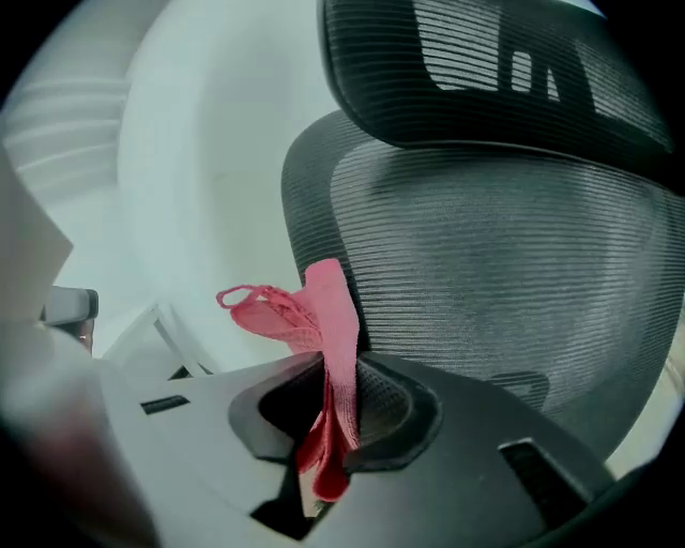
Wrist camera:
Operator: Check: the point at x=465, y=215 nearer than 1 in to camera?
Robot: No
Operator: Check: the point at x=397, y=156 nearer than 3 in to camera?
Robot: No
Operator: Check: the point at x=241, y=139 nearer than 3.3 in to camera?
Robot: No
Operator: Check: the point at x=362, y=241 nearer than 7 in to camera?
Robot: Yes
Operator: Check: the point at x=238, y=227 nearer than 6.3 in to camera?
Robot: No
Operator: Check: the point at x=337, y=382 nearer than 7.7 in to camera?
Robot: Yes
